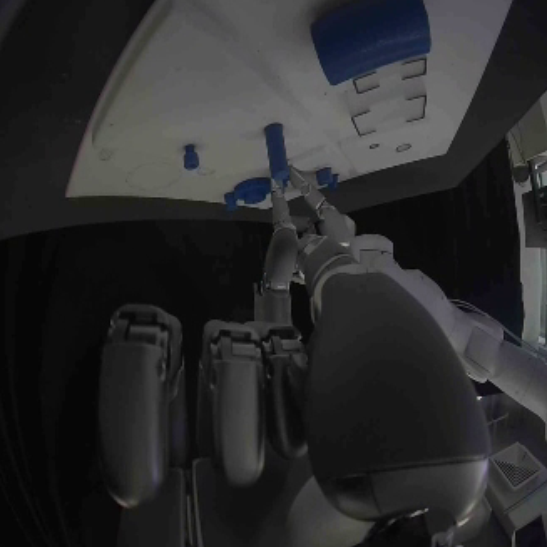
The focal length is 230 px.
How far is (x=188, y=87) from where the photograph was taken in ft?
0.388

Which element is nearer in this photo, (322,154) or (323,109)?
(323,109)

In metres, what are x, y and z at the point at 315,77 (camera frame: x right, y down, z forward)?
(0.027, -0.121, 0.148)

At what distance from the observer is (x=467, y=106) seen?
167 mm

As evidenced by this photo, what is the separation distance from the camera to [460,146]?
27.6 cm

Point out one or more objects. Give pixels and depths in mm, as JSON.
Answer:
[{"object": "peg", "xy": [273, 151], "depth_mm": 182}]

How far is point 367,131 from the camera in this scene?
195 millimetres

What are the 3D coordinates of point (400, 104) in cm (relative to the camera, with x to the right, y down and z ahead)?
(10.3, -11.9, 15.3)

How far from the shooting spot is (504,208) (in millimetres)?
907

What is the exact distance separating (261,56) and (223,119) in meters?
0.049

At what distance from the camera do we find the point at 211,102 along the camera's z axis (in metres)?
0.138

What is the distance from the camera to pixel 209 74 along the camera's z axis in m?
0.114

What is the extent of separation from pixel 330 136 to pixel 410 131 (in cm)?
10.3

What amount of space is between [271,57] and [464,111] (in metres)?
0.228

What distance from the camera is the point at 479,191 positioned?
96.9cm

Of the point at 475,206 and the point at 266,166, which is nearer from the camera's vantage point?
the point at 266,166

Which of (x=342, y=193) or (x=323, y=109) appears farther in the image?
(x=342, y=193)

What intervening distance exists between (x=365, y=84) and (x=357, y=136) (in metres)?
0.107
